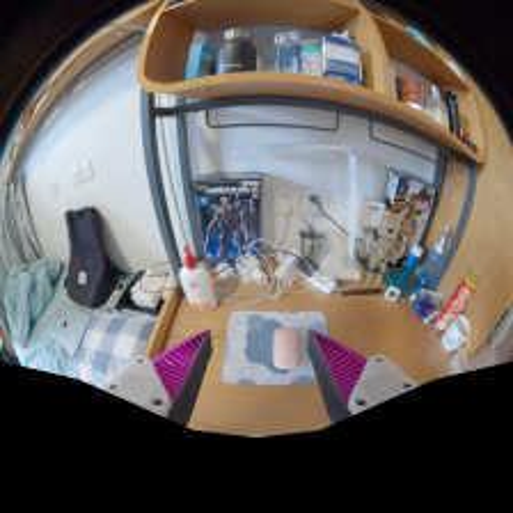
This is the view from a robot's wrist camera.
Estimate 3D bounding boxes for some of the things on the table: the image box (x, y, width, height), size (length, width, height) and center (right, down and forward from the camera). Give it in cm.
1. white bottle with red cap: [179, 245, 39, 66]; [9.2, 4.8, 18.7]; [-16.5, 9.6, 57.3] cm

